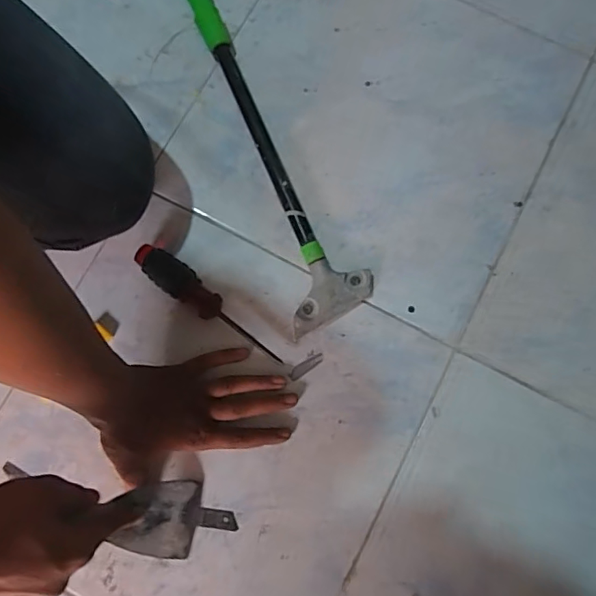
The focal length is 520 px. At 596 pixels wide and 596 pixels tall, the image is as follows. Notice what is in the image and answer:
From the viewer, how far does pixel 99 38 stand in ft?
2.072

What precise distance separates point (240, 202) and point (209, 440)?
0.261m

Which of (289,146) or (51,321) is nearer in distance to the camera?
(51,321)

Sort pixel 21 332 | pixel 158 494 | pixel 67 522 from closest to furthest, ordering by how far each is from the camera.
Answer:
1. pixel 21 332
2. pixel 67 522
3. pixel 158 494

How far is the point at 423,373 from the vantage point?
553mm

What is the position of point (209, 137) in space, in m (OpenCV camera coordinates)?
(-0.103, -0.185, 0.605)

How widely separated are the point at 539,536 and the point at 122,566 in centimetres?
41.3

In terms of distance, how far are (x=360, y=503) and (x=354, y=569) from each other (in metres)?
0.062

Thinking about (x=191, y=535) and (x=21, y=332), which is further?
(x=191, y=535)

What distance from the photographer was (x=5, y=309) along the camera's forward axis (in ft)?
0.967

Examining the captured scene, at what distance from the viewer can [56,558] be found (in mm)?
378

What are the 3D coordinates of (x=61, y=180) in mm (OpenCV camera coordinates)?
(-202, -100, 448)

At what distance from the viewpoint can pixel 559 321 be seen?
561mm

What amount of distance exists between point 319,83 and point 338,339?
12.05 inches

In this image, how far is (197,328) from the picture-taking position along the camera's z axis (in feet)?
1.813

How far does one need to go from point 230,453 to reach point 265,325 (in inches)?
5.41

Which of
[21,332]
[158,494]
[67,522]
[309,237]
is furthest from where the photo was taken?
[309,237]

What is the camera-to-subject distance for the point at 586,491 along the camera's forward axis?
528 millimetres

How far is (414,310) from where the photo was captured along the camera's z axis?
56.7 centimetres

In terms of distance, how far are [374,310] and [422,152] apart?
7.65 inches

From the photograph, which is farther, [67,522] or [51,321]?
[67,522]

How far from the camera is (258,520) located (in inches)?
20.68

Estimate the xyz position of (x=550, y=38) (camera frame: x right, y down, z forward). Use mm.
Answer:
(309, -318, 641)
